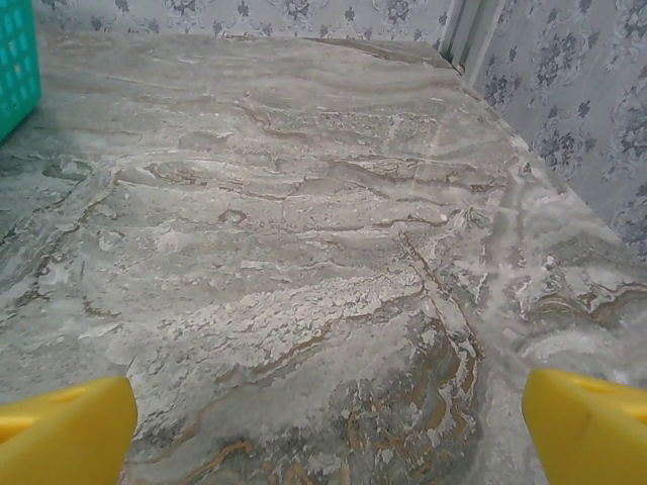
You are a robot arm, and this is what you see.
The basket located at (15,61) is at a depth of 9.2 in.
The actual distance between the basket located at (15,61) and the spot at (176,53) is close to 5.6 in.
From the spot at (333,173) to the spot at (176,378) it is 6.1 in.
